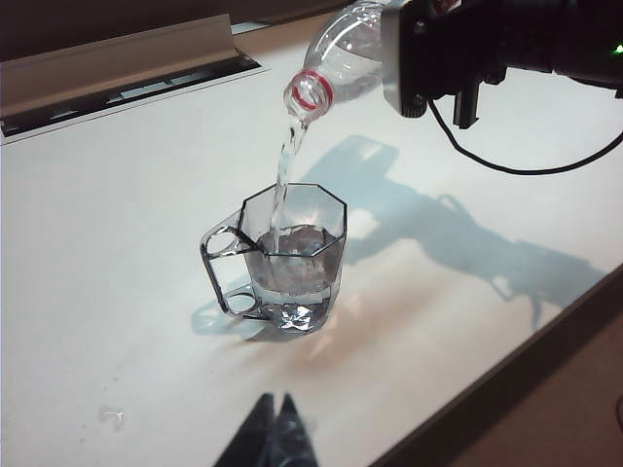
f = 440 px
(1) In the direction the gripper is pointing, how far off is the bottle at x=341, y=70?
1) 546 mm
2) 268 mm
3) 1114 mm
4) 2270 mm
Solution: 2) 268 mm
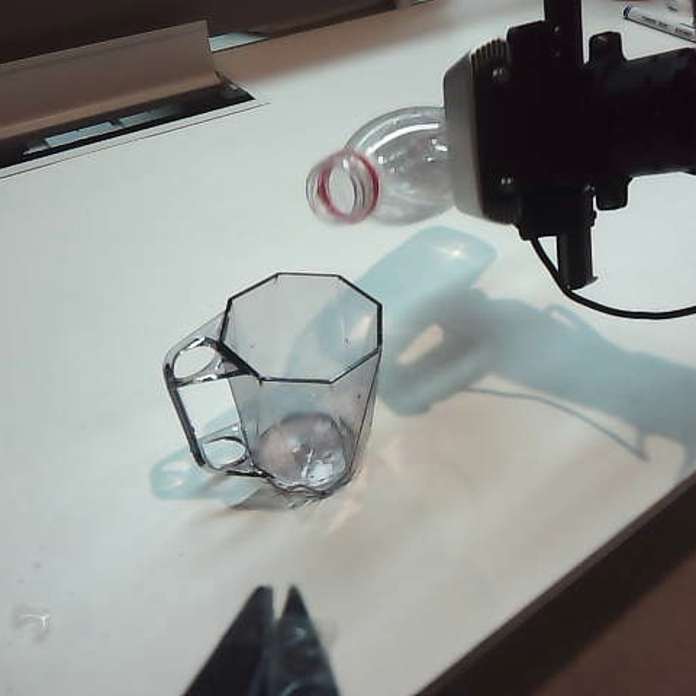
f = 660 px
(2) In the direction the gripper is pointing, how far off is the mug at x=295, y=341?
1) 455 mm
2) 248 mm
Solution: 2) 248 mm
